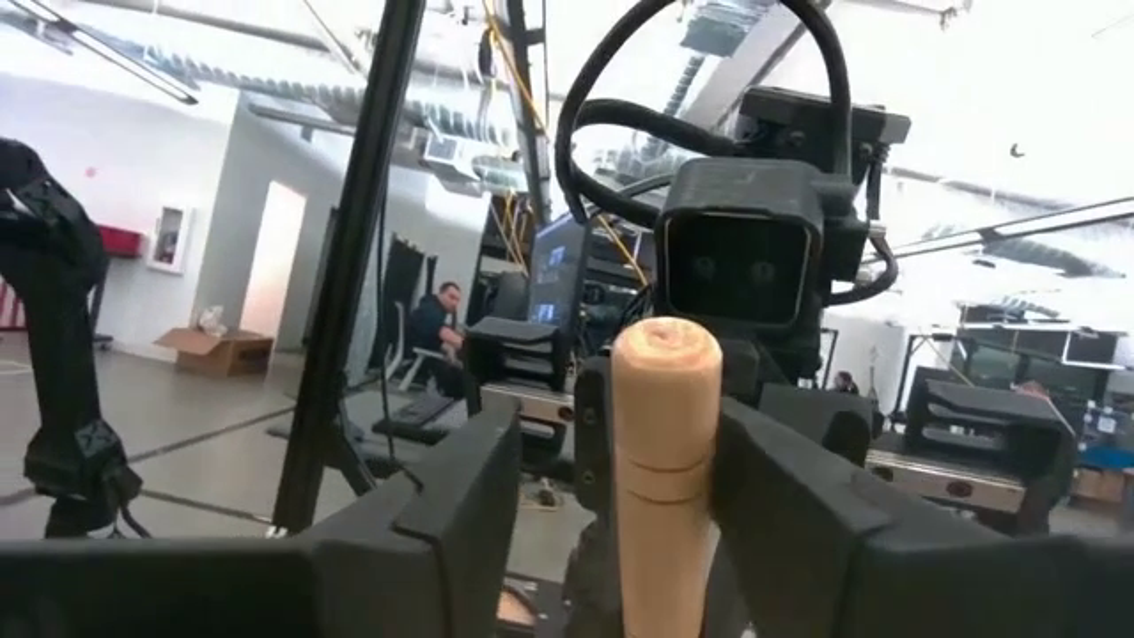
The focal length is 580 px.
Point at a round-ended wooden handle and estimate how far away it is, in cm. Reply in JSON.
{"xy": [667, 351], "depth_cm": 8.4}
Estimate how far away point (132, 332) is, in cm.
521.5
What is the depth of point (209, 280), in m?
5.423
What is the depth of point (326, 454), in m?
0.644
